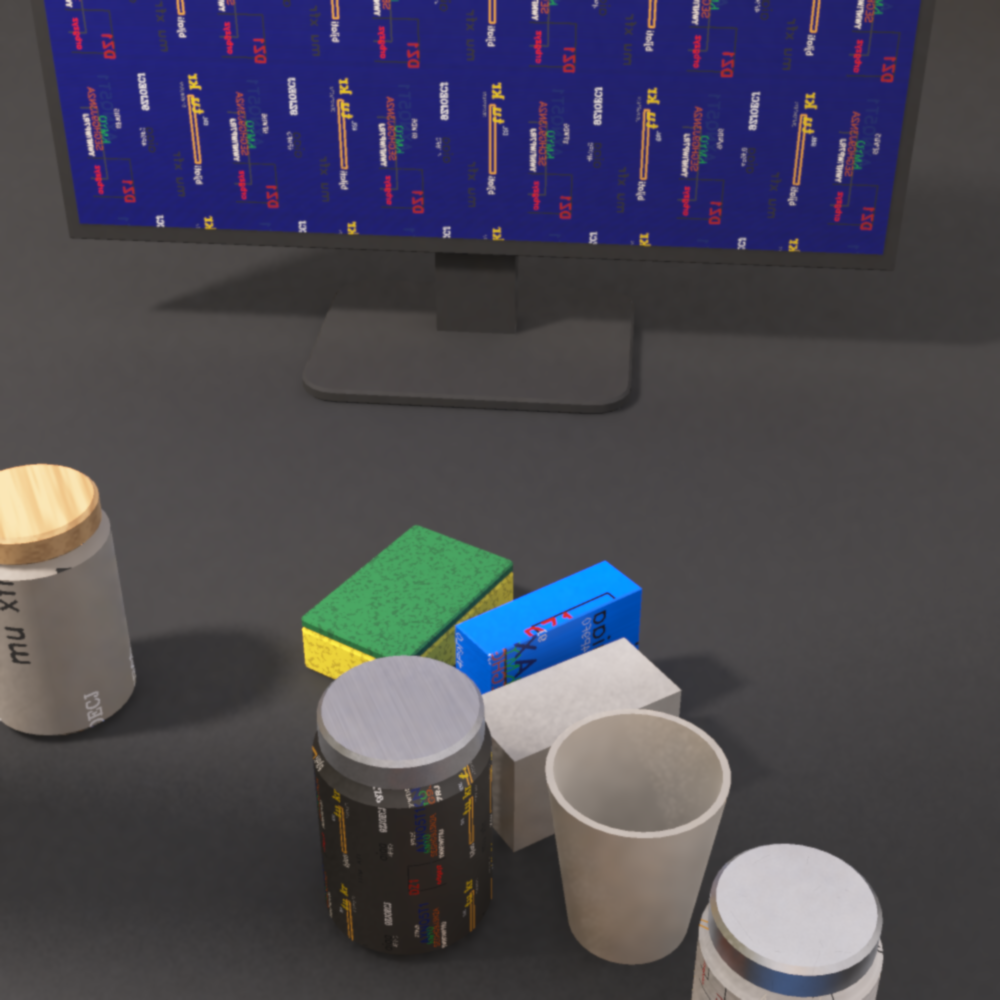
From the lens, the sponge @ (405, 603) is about 78.6 cm away.
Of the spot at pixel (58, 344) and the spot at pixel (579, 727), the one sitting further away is the spot at pixel (58, 344).
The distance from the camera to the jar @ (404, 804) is 58.8 cm.
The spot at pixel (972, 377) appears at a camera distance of 105.1 cm.
